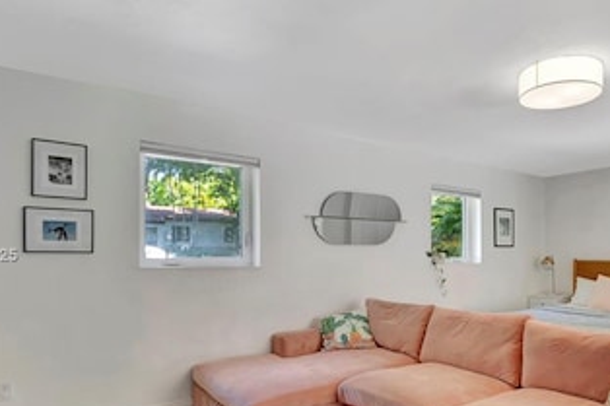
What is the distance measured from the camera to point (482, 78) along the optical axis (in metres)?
2.77

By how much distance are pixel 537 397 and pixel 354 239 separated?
2337 millimetres

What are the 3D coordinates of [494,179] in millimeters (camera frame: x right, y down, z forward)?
(2339, -276, 5375)

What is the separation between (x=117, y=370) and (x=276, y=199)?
1650mm

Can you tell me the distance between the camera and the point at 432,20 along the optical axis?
85.0 inches

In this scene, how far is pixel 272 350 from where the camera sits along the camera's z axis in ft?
12.0

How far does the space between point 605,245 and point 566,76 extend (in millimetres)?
3848

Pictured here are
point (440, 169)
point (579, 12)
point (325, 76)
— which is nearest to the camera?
point (579, 12)

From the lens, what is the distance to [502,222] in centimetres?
538

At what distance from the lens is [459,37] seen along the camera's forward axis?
229cm

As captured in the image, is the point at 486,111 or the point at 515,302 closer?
the point at 486,111

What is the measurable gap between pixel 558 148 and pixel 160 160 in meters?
3.62

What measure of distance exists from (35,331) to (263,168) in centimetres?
184

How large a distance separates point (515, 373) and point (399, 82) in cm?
192

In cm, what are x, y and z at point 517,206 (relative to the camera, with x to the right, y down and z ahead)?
(275, 5, 556)

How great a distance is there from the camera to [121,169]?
3.36 meters

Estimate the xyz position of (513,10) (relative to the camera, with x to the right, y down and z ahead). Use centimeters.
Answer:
(93, -83, 200)

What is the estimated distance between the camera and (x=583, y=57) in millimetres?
2306

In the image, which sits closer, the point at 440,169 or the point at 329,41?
the point at 329,41

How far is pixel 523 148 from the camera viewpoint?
174 inches

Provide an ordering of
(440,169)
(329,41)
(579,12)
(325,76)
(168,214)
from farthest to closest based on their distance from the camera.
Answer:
(440,169) → (168,214) → (325,76) → (329,41) → (579,12)

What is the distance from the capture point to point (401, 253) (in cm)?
452

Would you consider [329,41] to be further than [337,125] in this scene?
No
